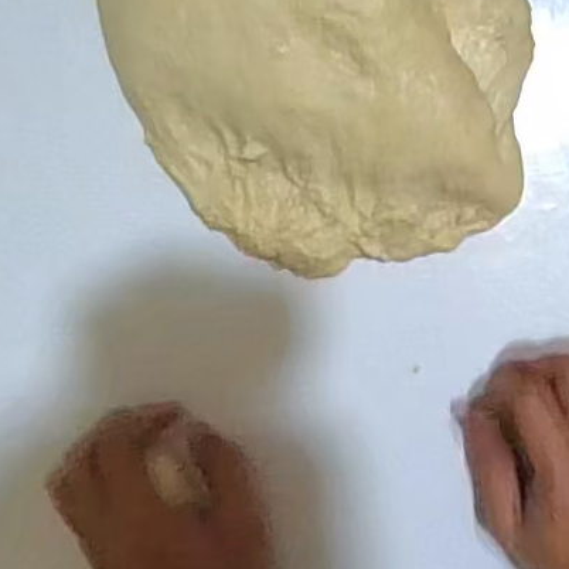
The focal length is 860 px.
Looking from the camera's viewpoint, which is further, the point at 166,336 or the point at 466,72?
the point at 166,336

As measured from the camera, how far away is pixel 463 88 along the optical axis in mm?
427

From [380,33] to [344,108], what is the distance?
0.137 feet

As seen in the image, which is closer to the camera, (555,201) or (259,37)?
(259,37)

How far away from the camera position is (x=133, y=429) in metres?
0.47

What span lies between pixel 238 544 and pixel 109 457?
8.0 cm

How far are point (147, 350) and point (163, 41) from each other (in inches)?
7.63

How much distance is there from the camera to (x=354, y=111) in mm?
430

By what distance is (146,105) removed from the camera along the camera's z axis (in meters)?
0.47

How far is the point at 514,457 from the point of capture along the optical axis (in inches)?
17.91

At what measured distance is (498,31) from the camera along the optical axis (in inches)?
17.19

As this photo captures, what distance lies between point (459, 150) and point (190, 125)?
145mm

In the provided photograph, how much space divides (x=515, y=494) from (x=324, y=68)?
242 millimetres

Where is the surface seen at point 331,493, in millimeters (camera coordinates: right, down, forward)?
(28, 122, 519)

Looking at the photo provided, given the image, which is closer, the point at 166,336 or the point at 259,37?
the point at 259,37

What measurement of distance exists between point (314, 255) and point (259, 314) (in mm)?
75

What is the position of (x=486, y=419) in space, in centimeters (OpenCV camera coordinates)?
(10.8, 7.2, 46.2)

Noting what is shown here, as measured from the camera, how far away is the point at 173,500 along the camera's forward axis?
0.46 metres

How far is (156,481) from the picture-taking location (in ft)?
1.51

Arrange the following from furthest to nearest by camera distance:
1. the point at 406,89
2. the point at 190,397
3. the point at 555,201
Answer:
the point at 190,397
the point at 555,201
the point at 406,89

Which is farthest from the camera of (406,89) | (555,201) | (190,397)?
(190,397)

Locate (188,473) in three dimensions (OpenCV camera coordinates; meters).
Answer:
(-0.050, 0.099, 0.471)

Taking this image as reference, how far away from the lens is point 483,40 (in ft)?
1.44
